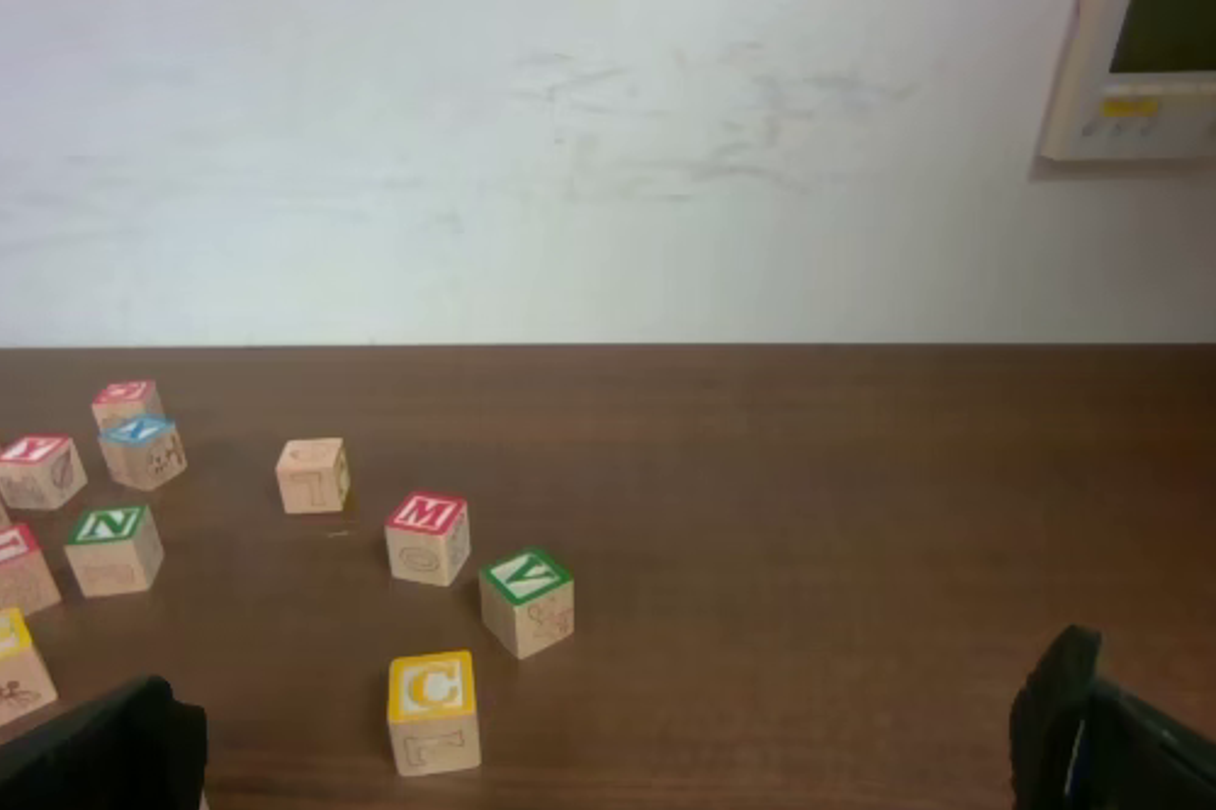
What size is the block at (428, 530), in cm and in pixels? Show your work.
Actual size: about 4.2 cm
Edge pixels: (428, 495), (428, 582)
Size in pixels = 582 - 495 = 87 px
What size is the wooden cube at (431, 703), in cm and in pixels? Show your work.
Actual size: about 4.2 cm
Edge pixels: (426, 654), (439, 773)
Size in pixels = sqrt((439 - 426)^2 + (773 - 654)^2) = 120 px
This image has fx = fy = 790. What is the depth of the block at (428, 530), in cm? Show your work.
Distance from the camera = focal length * actual size / size in pixels = 790 * 4.2 / 87 = 38.1 cm
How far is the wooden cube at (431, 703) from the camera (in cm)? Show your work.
Distance from the camera = focal length * actual size / size in pixels = 790 * 4.2 / 120 = 27.6 cm
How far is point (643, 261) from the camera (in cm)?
59.4
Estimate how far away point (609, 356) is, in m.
0.611
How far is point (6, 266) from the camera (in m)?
0.599
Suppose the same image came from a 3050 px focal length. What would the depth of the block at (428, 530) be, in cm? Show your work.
Distance from the camera = focal length * actual size / size in pixels = 3050 * 4.2 / 87 = 147.2 cm
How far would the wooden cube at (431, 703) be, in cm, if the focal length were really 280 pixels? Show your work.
Distance from the camera = focal length * actual size / size in pixels = 280 * 4.2 / 120 = 9.8 cm
